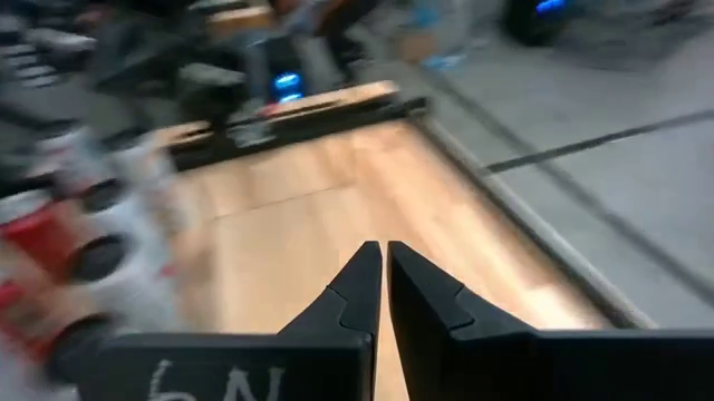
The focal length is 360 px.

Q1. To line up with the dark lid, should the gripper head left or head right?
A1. Left

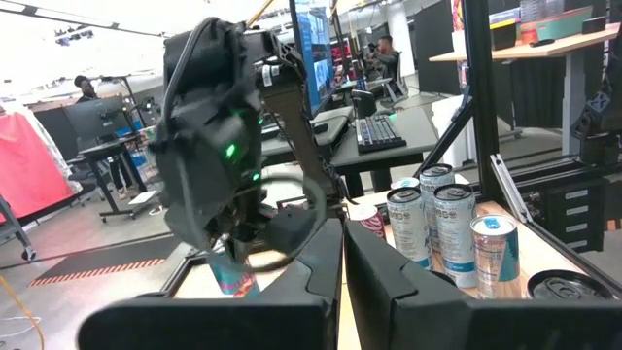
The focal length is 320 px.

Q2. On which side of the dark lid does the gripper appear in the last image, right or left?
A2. Left

